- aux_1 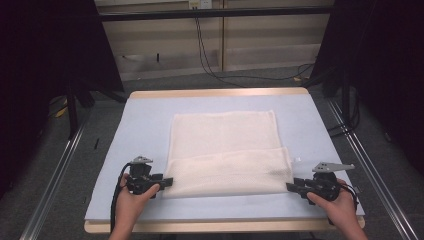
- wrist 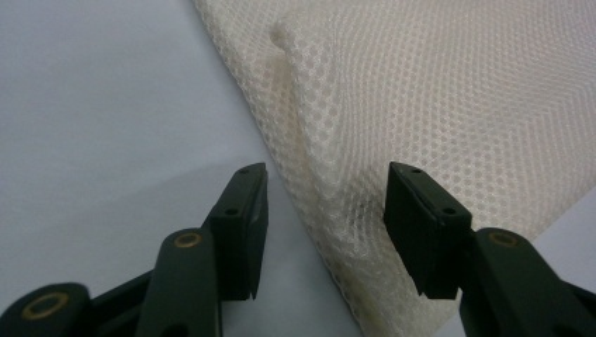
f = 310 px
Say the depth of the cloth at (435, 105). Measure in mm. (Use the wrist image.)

Approx. 164 mm

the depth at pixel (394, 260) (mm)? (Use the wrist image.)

Approx. 107 mm

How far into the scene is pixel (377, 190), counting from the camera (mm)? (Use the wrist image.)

Approx. 121 mm

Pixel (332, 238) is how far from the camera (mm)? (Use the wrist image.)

Approx. 103 mm

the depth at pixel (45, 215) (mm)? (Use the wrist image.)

Approx. 113 mm

